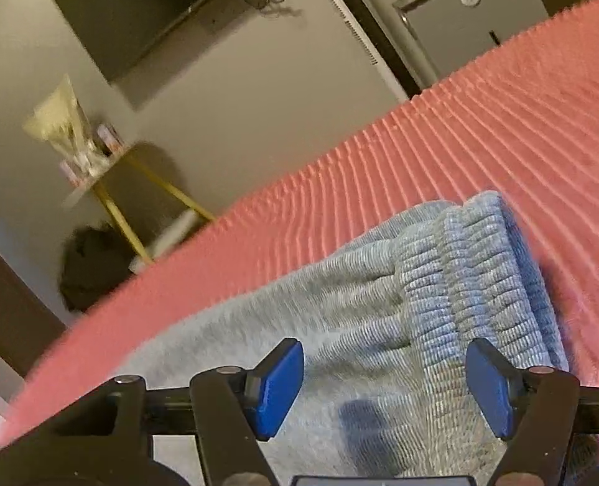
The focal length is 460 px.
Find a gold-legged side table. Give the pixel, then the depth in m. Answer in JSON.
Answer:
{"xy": [117, 216], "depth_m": 1.867}

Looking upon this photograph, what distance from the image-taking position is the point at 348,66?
1.788 m

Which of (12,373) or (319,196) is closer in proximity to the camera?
(319,196)

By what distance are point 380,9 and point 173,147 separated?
3.625 feet

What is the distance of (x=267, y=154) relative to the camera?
2.032 metres

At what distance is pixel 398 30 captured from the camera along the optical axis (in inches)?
57.34

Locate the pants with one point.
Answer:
[366, 317]

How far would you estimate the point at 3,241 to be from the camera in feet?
8.184

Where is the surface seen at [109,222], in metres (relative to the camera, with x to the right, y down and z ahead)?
(-0.954, -0.099, 2.192)

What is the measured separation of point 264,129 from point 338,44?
0.483 m

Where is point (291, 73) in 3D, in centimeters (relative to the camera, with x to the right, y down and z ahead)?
(-5.0, -69.6, 183.8)

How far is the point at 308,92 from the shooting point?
1.869 m

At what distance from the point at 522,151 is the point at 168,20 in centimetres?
175.3

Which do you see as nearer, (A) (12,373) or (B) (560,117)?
(B) (560,117)

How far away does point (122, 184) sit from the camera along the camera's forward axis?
2.162 m

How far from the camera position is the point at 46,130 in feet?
5.725

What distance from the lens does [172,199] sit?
2.168 metres

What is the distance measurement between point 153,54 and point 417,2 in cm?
118.3

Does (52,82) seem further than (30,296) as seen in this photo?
No
